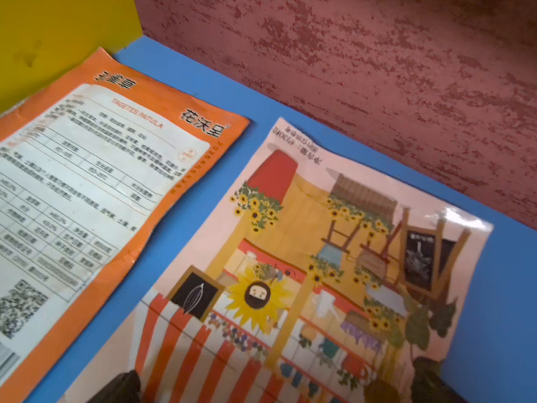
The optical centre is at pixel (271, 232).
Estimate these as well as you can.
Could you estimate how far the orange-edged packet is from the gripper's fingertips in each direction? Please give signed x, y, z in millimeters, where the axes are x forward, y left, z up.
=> [24, 110, 47]
